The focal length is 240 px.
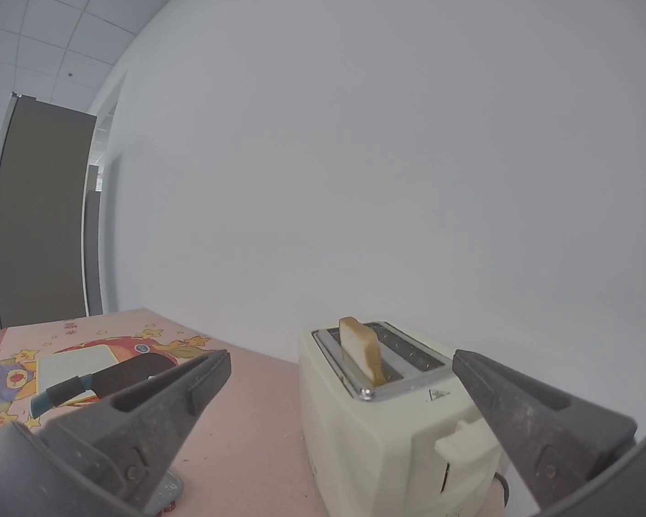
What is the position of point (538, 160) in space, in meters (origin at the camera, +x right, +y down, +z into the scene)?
(0.339, -0.150, 0.265)

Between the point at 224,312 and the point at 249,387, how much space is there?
0.252 meters

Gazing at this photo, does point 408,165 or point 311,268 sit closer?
point 408,165

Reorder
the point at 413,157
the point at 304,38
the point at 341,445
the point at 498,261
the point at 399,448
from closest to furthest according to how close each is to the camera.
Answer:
the point at 399,448 → the point at 341,445 → the point at 498,261 → the point at 413,157 → the point at 304,38

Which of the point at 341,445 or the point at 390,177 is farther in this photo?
the point at 390,177

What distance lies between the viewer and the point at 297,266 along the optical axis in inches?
19.20

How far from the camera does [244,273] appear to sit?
561 mm

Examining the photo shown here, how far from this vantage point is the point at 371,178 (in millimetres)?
405

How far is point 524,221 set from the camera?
11.25 inches

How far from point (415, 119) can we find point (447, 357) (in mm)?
384

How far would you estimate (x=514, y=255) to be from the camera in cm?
29.7

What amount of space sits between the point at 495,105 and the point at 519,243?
23.7cm

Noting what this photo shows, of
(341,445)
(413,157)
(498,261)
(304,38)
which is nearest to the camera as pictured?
(341,445)

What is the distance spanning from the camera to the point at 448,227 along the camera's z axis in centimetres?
34.7

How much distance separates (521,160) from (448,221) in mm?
162

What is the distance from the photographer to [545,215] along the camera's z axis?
26.7 cm

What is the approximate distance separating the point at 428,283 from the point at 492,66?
1.365 ft

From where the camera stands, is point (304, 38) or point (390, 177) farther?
point (304, 38)

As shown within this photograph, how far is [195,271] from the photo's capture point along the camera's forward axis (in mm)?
661

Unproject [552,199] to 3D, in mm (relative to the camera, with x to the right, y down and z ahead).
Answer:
(353, -86, 260)

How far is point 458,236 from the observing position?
33.9cm

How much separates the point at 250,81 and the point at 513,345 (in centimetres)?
84.5

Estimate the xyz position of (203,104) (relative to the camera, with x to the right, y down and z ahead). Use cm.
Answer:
(-40.7, -49.7, 64.2)
